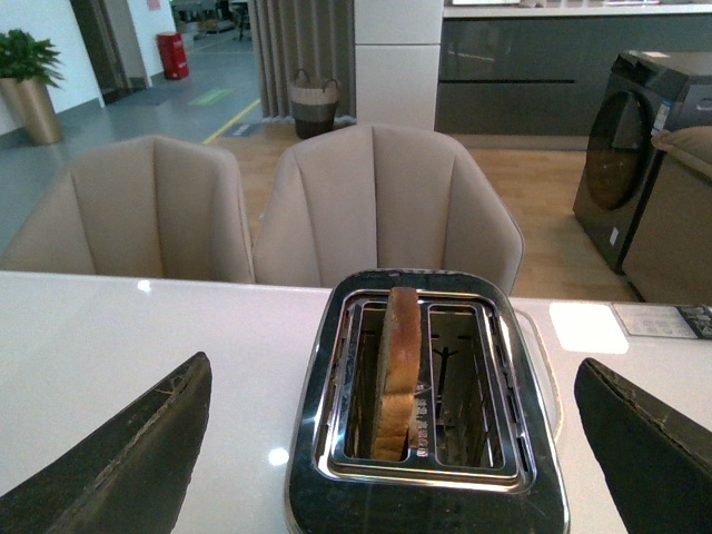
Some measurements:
The hand-frame displacement from the fingertips to the chrome toaster at pixel (428, 490) is 30 millimetres to the right, 144 millimetres down and 66 millimetres forward.
The approach depth from the fingertips to the bread at pixel (398, 367) is about 123 millimetres.
The left-right offset of the bread at pixel (398, 367) with respect to the end effector is 17 millimetres to the right.
